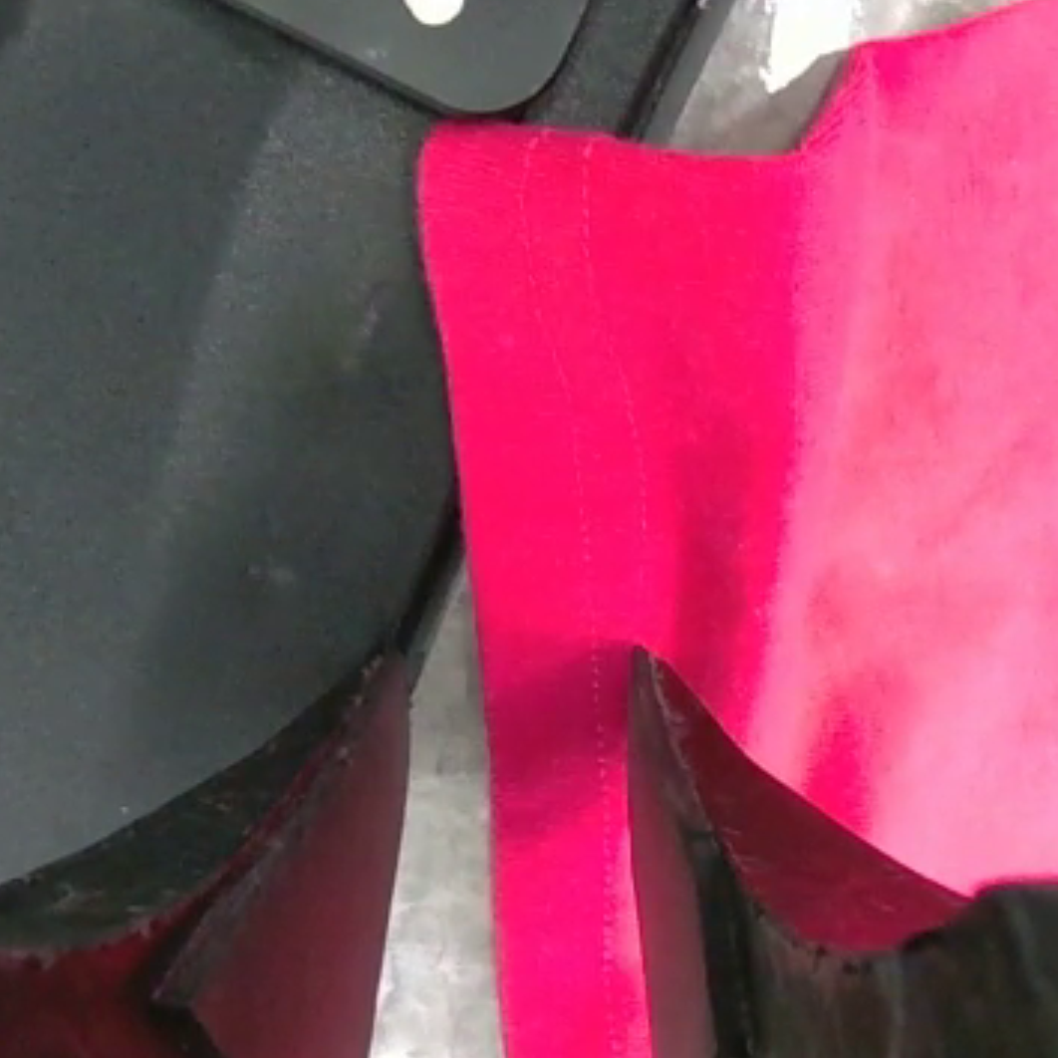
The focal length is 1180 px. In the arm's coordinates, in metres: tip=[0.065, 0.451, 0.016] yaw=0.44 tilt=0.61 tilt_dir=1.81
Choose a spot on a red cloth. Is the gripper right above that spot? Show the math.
Red cloth: at (1020, 437)
Spot straight below the gripper: (513, 684)
Offset right in the picture ≈ 0.065 m
Offset up in the picture ≈ 0.030 m
Picture right, in the arm's axes = (cos(yaw), sin(yaw)) = (cos(0.44), sin(0.44)) = (0.905, 0.426)
Picture up, in the arm's axes = (-sin(yaw), cos(yaw)) = (-0.426, 0.905)
Move = offset right * picture right + offset up * picture up = 0.065 * (0.905, 0.426) + 0.030 * (-0.426, 0.905) = (0.046, 0.055) m
New position = tip + move = (0.065, 0.451) + (0.046, 0.055) = (0.111, 0.506) m
Length of the move = sqrt(0.046^2 + 0.055^2) = 0.072 m
Lined up (within 0.02 m)? 0.072 >= 0.02, so no
